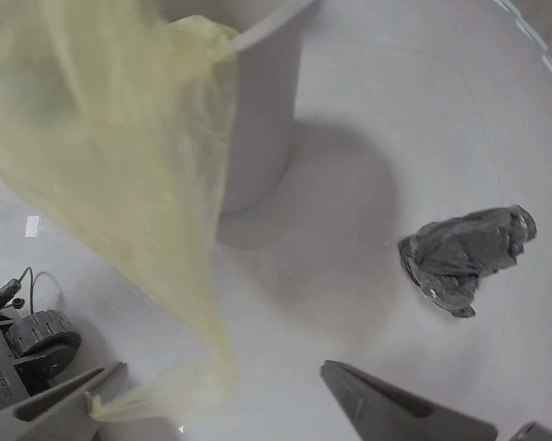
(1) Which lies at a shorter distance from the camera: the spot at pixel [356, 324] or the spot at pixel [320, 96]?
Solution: spot at pixel [356, 324]
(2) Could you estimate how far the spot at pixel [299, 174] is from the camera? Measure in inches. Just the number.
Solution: 12.3
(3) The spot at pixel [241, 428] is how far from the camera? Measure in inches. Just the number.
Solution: 9.2
